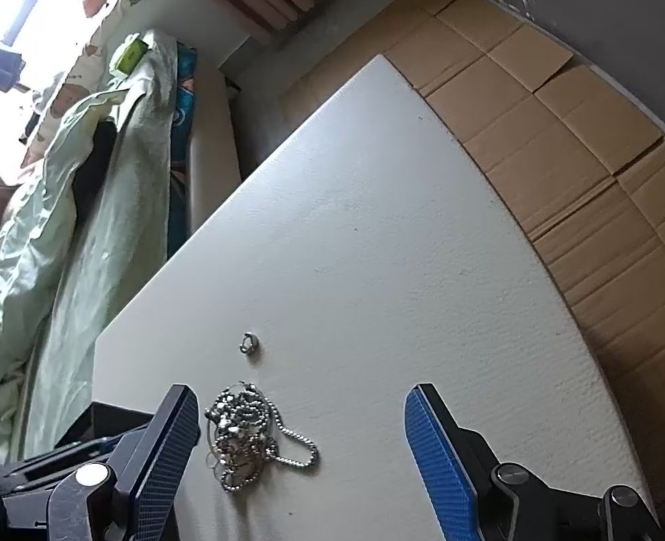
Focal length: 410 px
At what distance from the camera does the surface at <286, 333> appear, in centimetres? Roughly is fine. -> roughly 23 cm
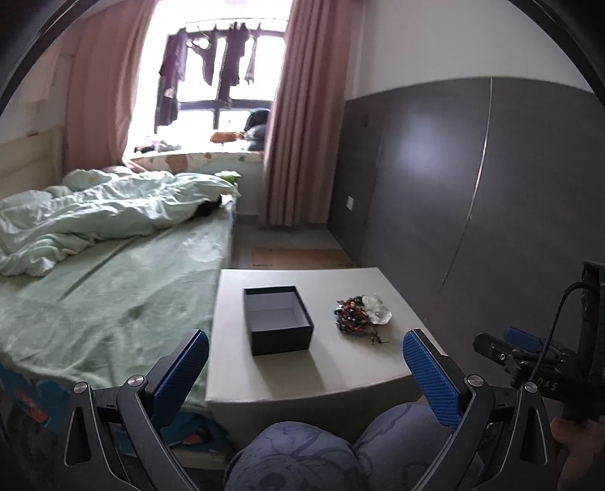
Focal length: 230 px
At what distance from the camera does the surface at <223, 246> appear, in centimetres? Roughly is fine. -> roughly 73 cm
